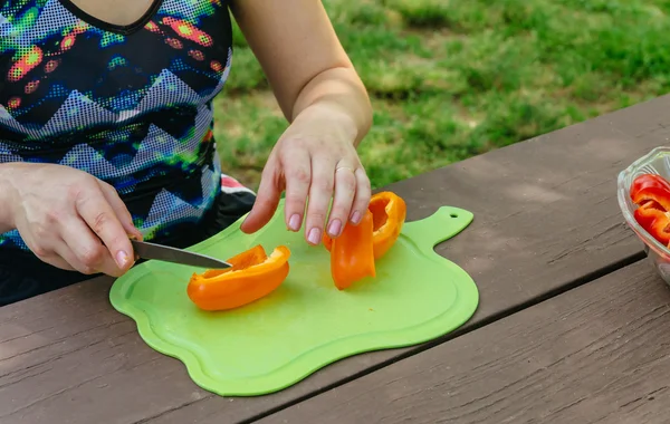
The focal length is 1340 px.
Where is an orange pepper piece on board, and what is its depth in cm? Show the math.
Pixel: (240, 279)
Opposite edges: (191, 299), (289, 256)
Span in the image = √((289 − 191)² + (299 − 256)²) = 107 px
Actual span ≈ 9.1 cm
Depth = focal length × actual span / span in the image = 1340 × 9.1 / 107 = 114.0 cm
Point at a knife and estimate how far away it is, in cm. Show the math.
Pixel: (175, 256)
Opposite edges: (133, 247), (231, 266)
Span in the image = √((231 − 133)² + (266 − 247)²) = 100 px
Actual span ≈ 8.5 cm
Depth = focal length × actual span / span in the image = 1340 × 8.5 / 100 = 113.9 cm
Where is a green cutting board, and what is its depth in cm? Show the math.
Pixel: (300, 307)
Opposite edges: (140, 330), (471, 283)
Span in the image = √((471 − 140)² + (330 − 283)²) = 334 px
Actual span ≈ 28.3 cm
Depth = focal length × actual span / span in the image = 1340 × 28.3 / 334 = 113.5 cm
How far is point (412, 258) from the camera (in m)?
1.212
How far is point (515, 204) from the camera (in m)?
1.279
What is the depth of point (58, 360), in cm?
108.0
